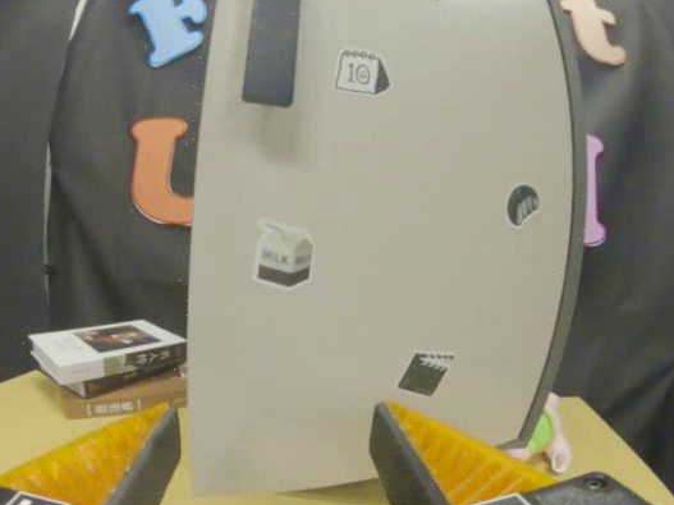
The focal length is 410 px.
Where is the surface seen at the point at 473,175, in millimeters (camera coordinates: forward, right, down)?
(277, 99, -61)

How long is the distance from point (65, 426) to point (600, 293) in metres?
1.17

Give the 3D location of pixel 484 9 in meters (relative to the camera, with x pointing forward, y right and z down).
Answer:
(0.271, 0.136, -0.230)

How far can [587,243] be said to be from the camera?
0.86 metres

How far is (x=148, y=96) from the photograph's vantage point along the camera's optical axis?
0.94m

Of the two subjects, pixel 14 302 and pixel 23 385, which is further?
pixel 14 302

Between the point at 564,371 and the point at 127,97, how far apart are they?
142.5cm

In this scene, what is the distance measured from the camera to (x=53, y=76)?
87.3cm

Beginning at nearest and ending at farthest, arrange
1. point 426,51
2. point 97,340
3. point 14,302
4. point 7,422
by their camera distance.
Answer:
point 426,51
point 7,422
point 97,340
point 14,302

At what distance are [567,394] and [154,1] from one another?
1714 mm

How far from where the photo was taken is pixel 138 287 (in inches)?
38.09

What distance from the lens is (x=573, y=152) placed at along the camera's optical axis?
0.33 m

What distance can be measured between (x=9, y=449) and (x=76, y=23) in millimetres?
1326

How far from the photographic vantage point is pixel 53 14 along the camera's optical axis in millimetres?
800

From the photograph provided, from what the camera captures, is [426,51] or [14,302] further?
[14,302]

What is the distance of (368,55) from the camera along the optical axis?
0.23m

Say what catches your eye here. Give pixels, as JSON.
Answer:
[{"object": "shoe cabinet door", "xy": [377, 206]}]

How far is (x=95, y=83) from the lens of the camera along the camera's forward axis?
3.040 ft
